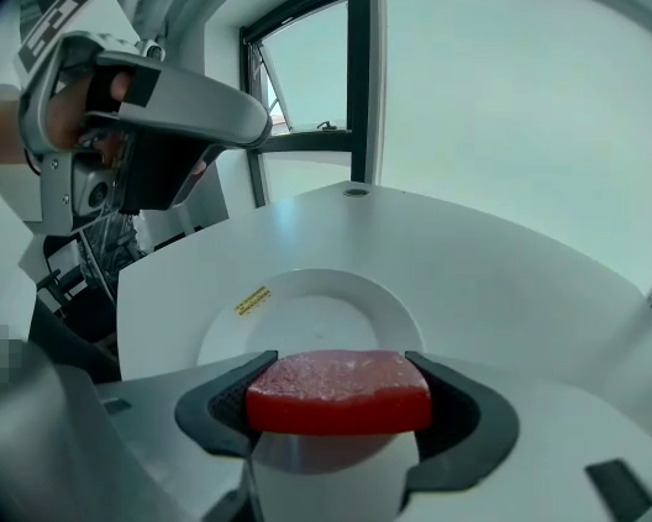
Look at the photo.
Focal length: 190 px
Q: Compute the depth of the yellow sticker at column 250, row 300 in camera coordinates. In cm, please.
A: 15.8 centimeters.
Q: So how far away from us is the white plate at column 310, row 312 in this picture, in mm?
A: 152 millimeters.
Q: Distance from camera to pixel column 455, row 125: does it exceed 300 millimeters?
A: Yes.
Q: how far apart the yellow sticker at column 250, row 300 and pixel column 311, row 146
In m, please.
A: 0.980 meters.
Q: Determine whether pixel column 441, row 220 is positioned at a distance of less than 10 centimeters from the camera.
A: No.
